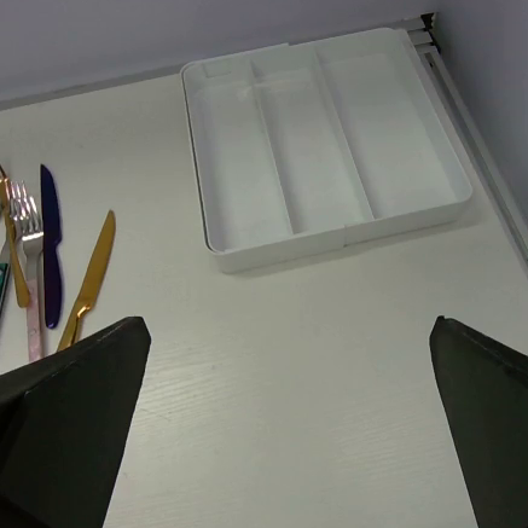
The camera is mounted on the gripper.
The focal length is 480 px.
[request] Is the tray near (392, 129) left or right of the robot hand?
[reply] Right.
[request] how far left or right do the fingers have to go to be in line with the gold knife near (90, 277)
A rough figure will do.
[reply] Left 20 cm.
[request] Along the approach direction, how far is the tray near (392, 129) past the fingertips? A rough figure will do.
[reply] 39 cm.
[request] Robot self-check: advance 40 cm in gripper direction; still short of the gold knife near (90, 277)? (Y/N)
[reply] N.
